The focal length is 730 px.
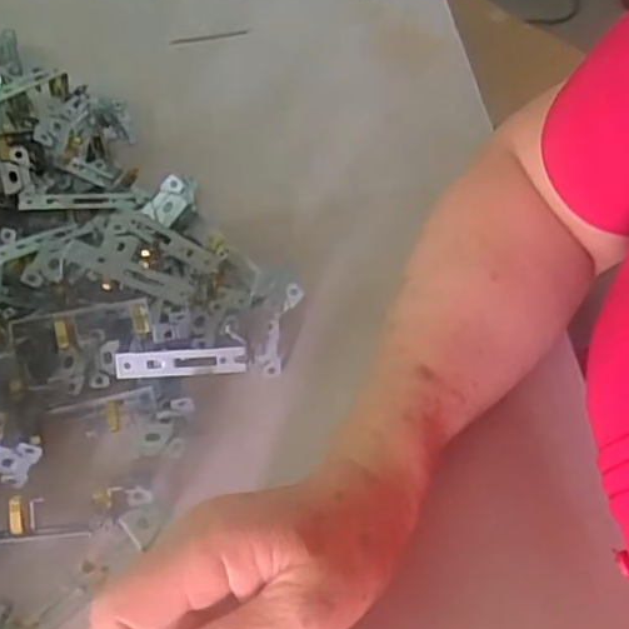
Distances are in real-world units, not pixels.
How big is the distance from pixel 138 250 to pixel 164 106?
18.8 centimetres

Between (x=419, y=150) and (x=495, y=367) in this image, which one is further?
(x=419, y=150)

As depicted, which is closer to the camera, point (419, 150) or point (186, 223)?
point (186, 223)

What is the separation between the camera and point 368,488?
0.983ft

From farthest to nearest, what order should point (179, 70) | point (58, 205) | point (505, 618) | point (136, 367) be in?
point (179, 70), point (58, 205), point (136, 367), point (505, 618)

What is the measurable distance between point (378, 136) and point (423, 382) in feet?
0.816

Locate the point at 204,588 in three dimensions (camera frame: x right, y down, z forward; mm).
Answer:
(-40, 101, 262)

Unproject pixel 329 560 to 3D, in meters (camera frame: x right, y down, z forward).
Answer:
(0.006, 0.093, 0.269)

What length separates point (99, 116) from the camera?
471mm

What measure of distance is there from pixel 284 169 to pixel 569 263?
203 millimetres

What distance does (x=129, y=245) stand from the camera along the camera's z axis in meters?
0.404

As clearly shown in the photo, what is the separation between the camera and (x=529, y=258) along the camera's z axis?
37.5cm

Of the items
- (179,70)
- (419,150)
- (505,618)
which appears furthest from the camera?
(179,70)

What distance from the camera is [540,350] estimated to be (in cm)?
39.0

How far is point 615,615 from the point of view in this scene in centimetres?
34.4

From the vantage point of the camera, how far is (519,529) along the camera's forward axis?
1.178 feet

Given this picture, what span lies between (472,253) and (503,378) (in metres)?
0.066

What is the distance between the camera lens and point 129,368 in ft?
1.242

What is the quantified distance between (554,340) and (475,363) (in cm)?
6.8

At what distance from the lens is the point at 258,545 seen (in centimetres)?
26.6

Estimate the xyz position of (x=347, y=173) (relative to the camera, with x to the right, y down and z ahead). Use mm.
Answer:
(22, -97, 504)

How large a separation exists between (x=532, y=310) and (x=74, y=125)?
11.90 inches

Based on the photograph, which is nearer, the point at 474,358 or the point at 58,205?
the point at 474,358
